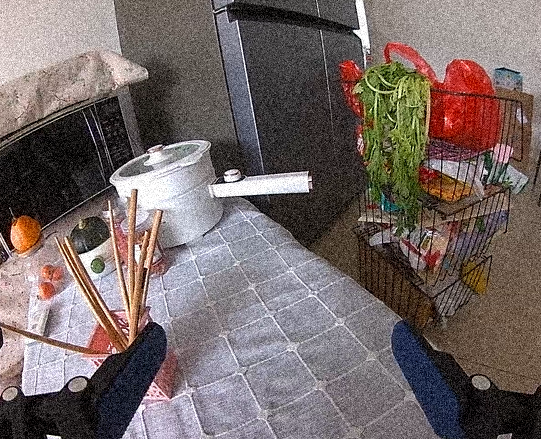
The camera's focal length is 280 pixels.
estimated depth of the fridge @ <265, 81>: 0.656 m
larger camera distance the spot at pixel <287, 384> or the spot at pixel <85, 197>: the spot at pixel <85, 197>
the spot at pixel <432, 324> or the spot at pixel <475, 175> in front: the spot at pixel <475, 175>
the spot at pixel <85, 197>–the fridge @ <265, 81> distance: 0.563 m
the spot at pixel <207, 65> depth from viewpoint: 0.652 m
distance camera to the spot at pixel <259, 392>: 0.278 m
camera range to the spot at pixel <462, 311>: 0.636 m
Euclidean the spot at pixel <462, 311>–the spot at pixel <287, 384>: 0.642 m
